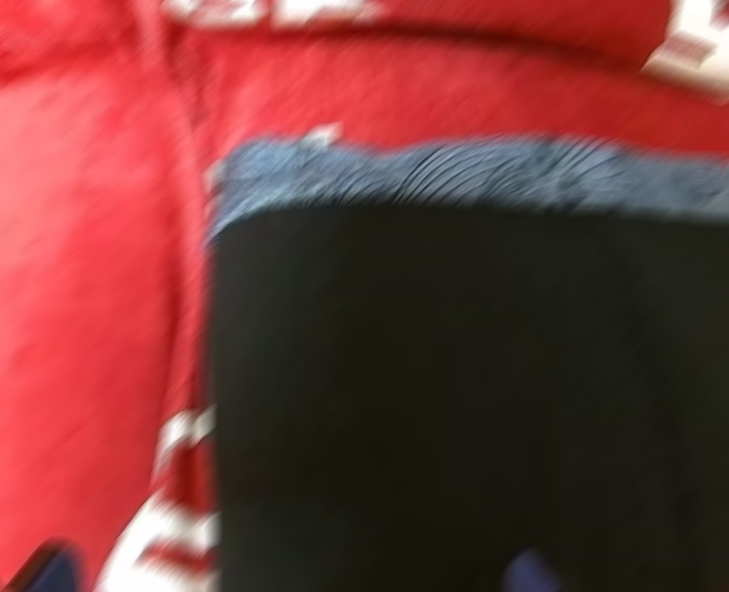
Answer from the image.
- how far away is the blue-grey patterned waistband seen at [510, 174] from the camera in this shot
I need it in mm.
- 197 millimetres from the camera.
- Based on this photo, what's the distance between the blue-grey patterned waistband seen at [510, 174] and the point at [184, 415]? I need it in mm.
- It's about 186 millimetres.
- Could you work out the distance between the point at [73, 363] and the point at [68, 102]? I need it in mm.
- Around 213 millimetres.
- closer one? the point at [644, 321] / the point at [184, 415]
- The point at [644, 321] is the nearer one.
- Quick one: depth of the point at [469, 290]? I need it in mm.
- About 173 millimetres.
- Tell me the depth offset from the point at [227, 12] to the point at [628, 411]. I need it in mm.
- Estimated -135 millimetres.
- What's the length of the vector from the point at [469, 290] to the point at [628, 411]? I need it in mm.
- 71 millimetres or so.
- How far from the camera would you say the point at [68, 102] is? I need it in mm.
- The depth is 319 millimetres.
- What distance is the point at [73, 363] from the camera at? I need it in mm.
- About 233 millimetres.
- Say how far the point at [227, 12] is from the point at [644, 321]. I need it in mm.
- Roughly 299 millimetres in a straight line.
